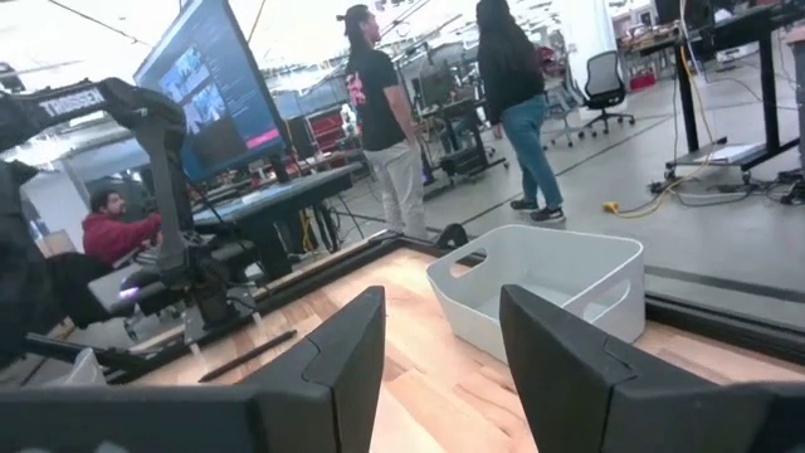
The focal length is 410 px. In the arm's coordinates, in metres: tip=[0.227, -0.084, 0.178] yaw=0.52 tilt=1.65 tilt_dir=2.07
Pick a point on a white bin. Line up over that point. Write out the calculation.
White bin: at (576, 268)
Going straight down, the gripper lands: below the picture
Gap right in the picture ≈ 0.136 m
Gap up in the picture ≈ 0.305 m
Picture right, in the arm's axes = (cos(yaw), sin(yaw)) = (cos(0.52), sin(0.52)) = (0.868, 0.497)
Picture up, in the arm's axes = (-sin(yaw), cos(yaw)) = (-0.497, 0.868)
Move = gap right × picture right + gap up × picture up = 0.136 × (0.868, 0.497) + 0.305 × (-0.497, 0.868) = (-0.034, 0.332) m
Goal = tip + move = (0.227, -0.084) + (-0.034, 0.332) = (0.193, 0.248) m
Distance to move = √((-0.034)² + 0.332²) = 0.334 m
Lined up to begin with (within 0.02 m)? 0.334 ≥ 0.02, so no
